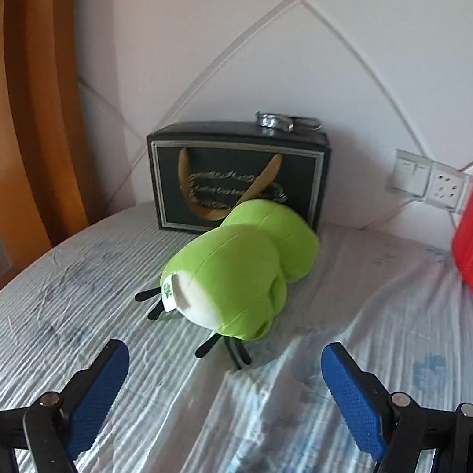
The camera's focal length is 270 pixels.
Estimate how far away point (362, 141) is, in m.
0.390
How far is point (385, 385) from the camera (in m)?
0.247
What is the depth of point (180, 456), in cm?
20.5
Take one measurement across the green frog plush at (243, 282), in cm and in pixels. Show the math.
Physical size: about 13.0 cm
Endpoints: (192, 241), (280, 311)
Size in the image = sqrt((280 - 192)^2 + (311 - 241)^2) = 112 px
